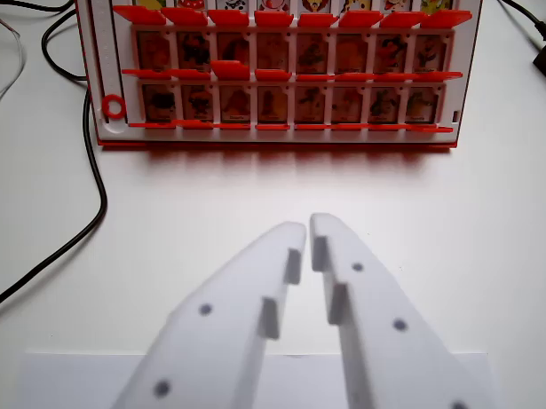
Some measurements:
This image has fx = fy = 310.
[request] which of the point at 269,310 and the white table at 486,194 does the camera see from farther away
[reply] The white table at 486,194
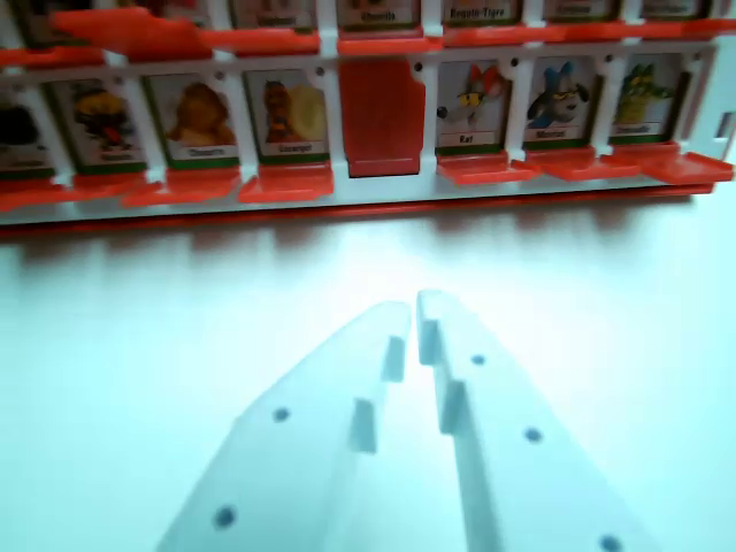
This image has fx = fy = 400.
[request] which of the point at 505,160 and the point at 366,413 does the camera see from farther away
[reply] The point at 505,160
